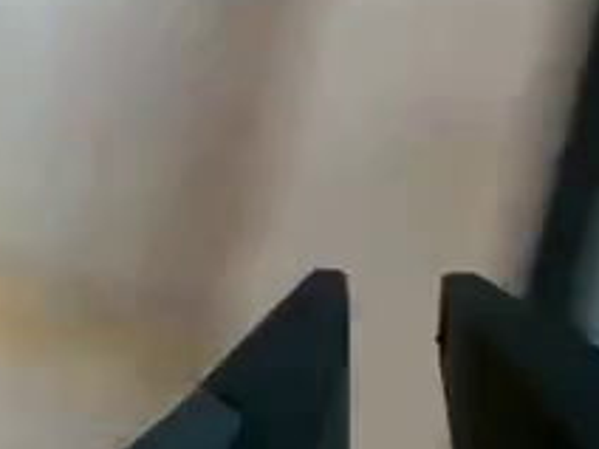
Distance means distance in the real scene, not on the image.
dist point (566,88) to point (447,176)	1.2 in
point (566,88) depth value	7.3 in
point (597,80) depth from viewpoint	7.3 in
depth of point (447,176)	7.2 in
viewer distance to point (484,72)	7.1 in
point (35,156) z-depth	6.6 in
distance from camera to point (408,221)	7.2 in
